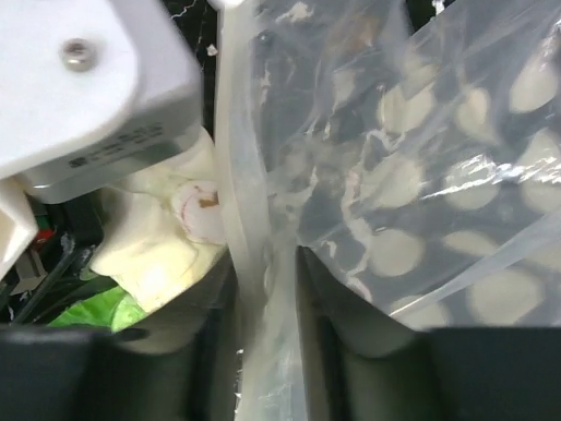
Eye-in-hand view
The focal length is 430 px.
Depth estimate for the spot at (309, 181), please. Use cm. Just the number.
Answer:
25.3
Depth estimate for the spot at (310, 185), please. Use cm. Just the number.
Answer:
25.4
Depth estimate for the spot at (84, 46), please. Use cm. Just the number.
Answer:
7.3
